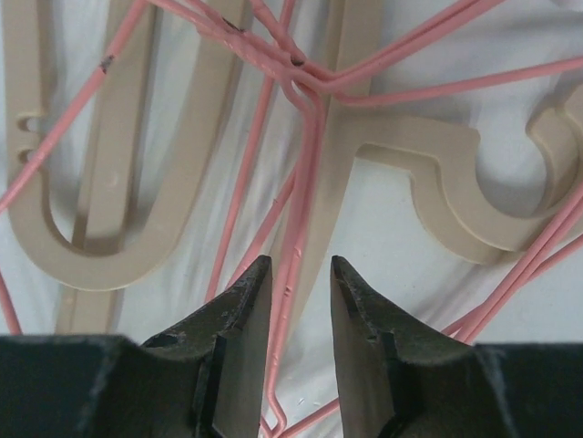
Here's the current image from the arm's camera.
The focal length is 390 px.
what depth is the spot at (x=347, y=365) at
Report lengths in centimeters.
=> 9 centimeters
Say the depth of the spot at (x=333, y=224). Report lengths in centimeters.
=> 18 centimeters
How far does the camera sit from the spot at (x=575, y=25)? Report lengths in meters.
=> 0.17 meters
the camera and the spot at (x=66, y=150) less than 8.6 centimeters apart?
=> no
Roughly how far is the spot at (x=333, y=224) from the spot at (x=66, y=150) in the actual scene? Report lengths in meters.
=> 0.13 meters
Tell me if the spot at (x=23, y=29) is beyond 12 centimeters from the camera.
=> yes
